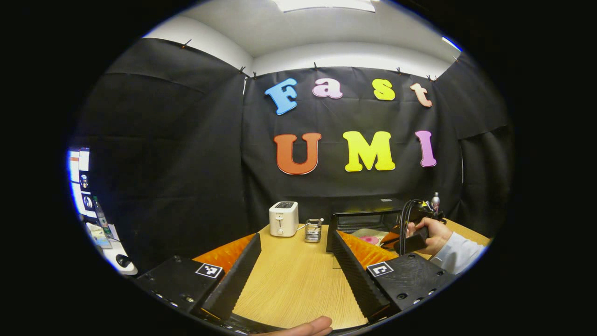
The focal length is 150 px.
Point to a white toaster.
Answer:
[283, 218]

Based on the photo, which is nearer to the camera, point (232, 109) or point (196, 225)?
point (196, 225)

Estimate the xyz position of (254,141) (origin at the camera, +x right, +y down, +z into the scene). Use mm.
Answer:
(-276, -223, 951)

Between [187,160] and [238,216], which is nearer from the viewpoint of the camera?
[187,160]

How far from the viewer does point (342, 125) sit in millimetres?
884

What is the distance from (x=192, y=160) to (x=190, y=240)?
49.5 cm

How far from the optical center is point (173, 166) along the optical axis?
54.3cm

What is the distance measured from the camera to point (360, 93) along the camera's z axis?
86.0cm

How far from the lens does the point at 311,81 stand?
92.9cm

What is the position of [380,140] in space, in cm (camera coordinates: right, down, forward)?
(52.9, -21.7, 81.6)

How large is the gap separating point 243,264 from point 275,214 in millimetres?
550

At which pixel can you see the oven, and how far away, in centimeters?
(366, 214), 42.3 centimeters

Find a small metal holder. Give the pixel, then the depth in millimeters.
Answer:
[313,230], 580 millimeters

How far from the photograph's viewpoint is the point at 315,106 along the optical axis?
92.4cm

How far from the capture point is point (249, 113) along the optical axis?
3.113 feet

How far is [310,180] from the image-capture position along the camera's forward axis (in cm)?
89.2

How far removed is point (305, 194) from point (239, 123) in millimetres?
687

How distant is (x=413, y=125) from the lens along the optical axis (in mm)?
739

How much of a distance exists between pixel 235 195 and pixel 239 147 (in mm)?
356

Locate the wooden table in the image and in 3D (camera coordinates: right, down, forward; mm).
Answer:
[294,280], at (-6, 356, 320)

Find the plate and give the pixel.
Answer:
(368,239)

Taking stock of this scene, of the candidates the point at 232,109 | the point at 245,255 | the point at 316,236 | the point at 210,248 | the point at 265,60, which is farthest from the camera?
the point at 265,60
